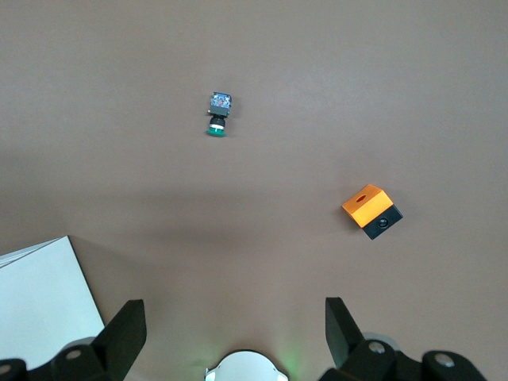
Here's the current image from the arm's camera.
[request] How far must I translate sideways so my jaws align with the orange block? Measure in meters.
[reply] right: 0.220
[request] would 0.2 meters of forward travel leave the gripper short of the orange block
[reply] yes
